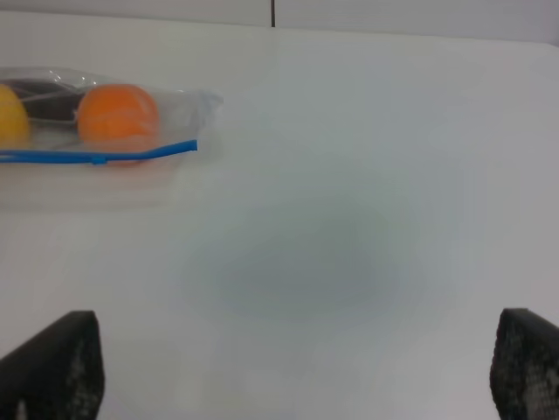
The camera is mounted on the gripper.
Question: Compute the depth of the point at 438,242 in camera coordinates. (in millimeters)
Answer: Around 464 mm

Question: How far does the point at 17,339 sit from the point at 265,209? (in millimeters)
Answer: Around 224 mm

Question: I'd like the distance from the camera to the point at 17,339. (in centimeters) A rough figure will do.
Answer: Around 40 cm

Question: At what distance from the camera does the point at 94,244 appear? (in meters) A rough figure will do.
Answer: Around 0.46 m

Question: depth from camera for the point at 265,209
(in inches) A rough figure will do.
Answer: Around 19 in

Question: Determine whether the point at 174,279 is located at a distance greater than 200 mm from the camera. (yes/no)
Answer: Yes

